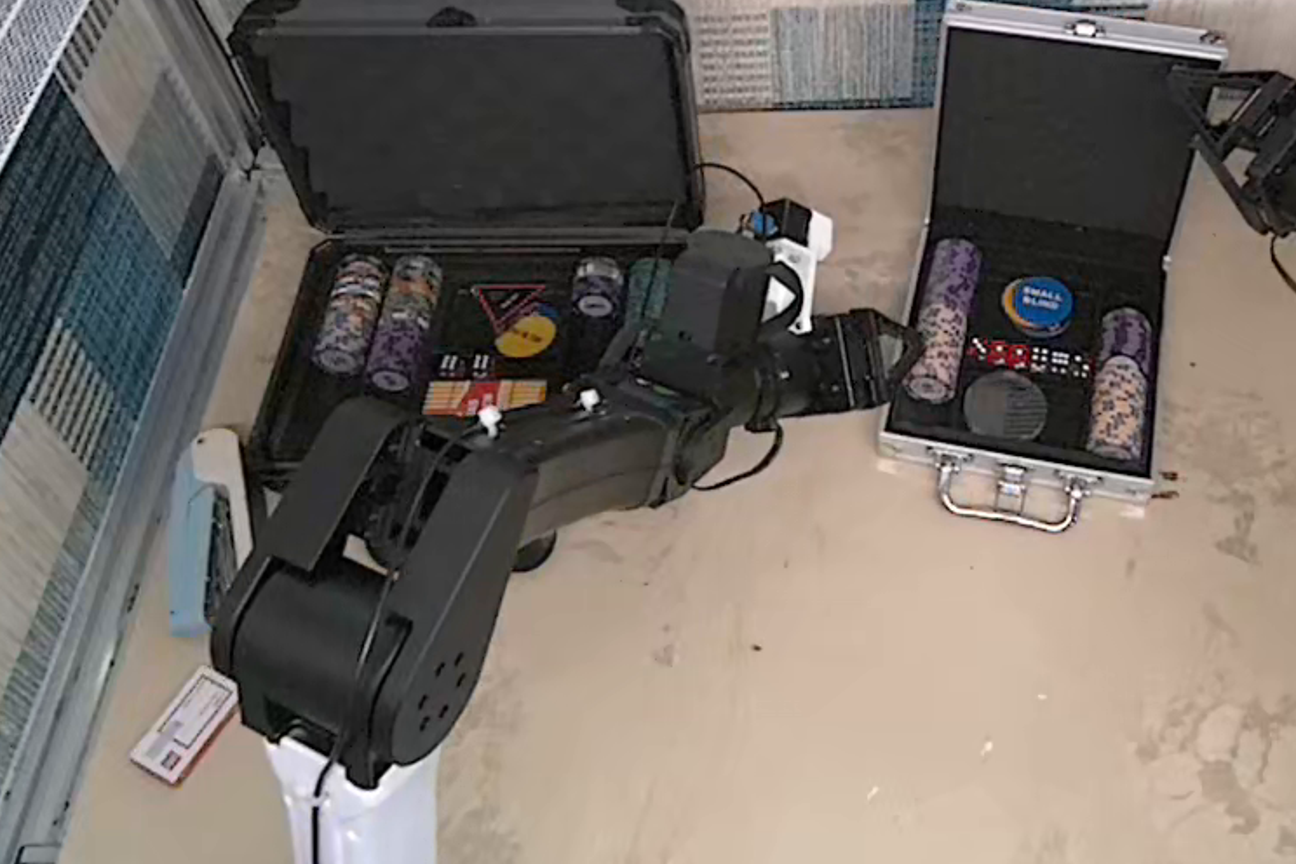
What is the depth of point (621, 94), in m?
0.96
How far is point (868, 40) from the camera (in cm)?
121.3
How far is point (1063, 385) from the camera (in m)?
1.03
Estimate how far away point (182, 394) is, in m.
1.08
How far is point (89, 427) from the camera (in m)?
1.02
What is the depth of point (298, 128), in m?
1.00
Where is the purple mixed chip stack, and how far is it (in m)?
(398, 347), 1.021 m
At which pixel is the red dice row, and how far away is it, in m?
(985, 349), 1.041 m
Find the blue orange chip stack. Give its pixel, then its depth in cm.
(340, 345), 102.2 cm
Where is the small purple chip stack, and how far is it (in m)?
(596, 290), 1.058 m
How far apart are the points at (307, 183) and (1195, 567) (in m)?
0.74
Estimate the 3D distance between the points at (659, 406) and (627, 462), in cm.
5.3
